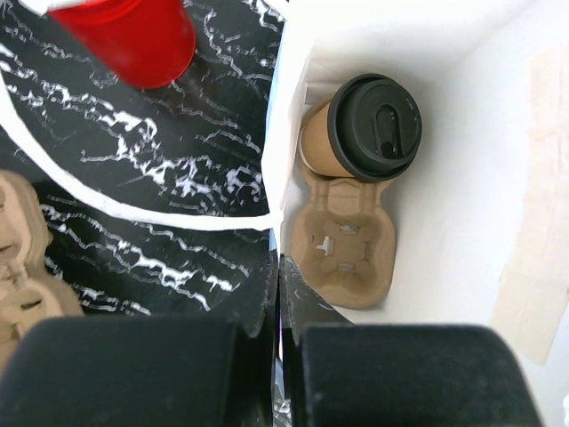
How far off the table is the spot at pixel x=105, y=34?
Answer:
4.5 inches
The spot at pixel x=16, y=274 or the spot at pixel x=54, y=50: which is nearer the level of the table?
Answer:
The spot at pixel x=54, y=50
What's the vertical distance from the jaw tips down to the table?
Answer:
9.8 inches
